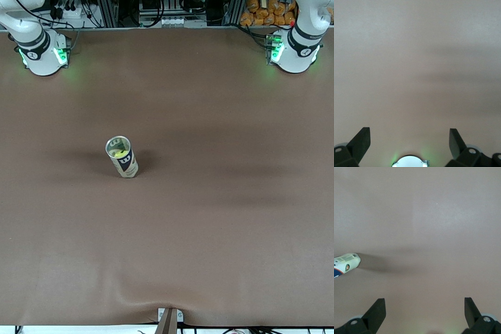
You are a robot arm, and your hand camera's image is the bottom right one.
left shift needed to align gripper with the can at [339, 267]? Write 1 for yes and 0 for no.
1

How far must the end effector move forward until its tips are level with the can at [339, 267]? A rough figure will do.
About 301 mm along the axis.

